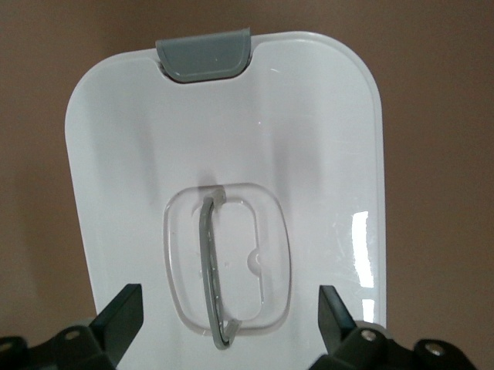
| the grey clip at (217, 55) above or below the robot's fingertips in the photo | Above |
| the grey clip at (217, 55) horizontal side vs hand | Left |
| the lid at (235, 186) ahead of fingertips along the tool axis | 0.06m |
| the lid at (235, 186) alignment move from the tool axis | 0.00m right; 0.06m up |
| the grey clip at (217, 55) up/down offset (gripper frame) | 0.15m up |
